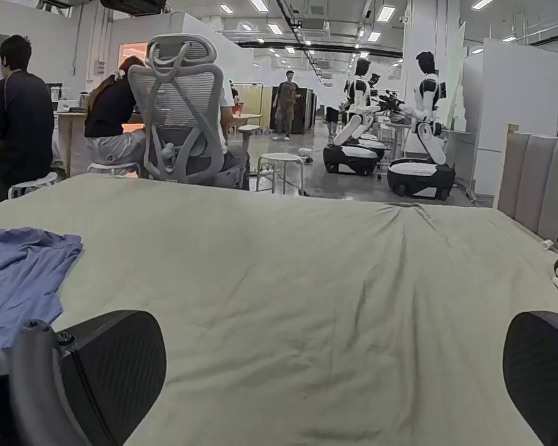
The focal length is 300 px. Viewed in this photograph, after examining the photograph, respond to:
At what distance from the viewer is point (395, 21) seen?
566.7cm

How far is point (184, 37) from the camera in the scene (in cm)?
115.6

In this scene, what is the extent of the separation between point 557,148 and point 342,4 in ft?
25.536

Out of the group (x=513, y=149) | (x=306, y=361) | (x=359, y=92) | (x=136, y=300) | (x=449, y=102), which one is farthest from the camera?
(x=359, y=92)

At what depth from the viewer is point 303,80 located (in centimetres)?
703.2

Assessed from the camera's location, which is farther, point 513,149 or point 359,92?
point 359,92

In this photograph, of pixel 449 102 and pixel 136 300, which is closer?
pixel 136 300

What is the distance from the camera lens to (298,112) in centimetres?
707.7

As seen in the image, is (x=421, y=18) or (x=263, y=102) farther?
(x=263, y=102)

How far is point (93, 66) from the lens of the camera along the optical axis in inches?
236.89

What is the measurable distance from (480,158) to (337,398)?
10.307ft

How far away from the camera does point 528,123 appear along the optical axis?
230.3 centimetres

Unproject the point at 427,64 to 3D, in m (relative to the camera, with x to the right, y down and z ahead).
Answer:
(1.481, -1.583, 2.523)

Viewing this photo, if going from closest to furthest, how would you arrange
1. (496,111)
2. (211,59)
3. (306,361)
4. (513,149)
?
(306,361)
(513,149)
(211,59)
(496,111)

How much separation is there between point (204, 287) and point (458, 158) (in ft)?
11.747

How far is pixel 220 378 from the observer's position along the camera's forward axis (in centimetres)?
40.3

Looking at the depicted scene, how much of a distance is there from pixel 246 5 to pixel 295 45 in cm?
170.0

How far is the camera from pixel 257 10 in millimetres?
6456

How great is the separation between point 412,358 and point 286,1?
27.859ft

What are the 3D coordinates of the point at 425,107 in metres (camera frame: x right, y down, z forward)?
(1.417, -1.100, 2.570)

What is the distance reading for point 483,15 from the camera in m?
4.731

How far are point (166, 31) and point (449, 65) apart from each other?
20.221ft

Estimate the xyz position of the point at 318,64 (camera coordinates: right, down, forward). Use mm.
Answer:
(904, -3915, 6809)
